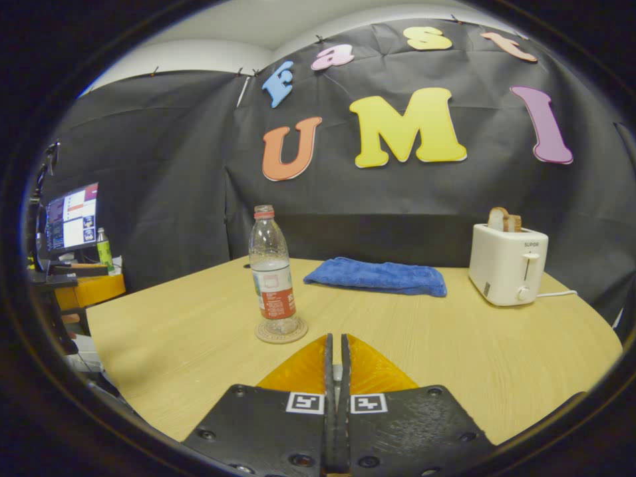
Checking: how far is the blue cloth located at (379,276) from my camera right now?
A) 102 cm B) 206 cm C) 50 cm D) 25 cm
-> C
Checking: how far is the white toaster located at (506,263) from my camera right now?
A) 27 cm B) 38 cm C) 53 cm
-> A
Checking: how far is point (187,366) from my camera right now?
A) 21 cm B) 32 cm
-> A
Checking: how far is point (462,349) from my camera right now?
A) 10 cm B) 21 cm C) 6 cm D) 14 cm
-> B
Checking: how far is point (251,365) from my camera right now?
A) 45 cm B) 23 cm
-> B
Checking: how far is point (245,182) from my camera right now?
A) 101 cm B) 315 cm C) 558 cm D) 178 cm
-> A
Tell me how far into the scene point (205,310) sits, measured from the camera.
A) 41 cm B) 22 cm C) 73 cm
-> A
